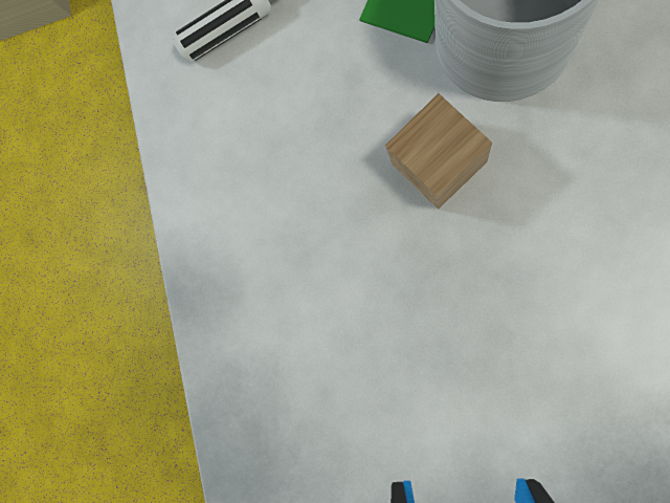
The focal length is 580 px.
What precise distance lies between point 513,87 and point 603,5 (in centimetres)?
8.2

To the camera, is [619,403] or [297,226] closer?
[619,403]

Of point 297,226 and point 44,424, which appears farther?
point 44,424

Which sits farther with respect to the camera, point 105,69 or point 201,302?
point 105,69

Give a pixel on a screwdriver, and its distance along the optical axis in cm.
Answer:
(218, 26), 37.3 cm

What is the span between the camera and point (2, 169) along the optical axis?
145.4cm

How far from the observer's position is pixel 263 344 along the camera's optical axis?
363 mm

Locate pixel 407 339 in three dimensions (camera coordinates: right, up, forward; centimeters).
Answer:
(4.4, -5.2, 34.7)

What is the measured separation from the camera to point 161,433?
1.300 metres

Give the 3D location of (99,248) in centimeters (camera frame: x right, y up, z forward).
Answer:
(-56.1, 0.6, 137.9)

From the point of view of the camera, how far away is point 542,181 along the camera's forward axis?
34.2cm

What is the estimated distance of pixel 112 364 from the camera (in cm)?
134.0

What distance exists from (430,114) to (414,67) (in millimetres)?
62

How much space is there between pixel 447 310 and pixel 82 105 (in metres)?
1.349

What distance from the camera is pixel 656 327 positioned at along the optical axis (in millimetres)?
322

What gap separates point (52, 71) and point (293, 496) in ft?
4.709

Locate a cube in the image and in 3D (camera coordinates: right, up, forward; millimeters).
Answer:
(439,150), at (57, 55, 314)

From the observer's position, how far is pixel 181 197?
1.262 feet

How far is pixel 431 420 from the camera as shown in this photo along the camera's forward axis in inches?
13.35
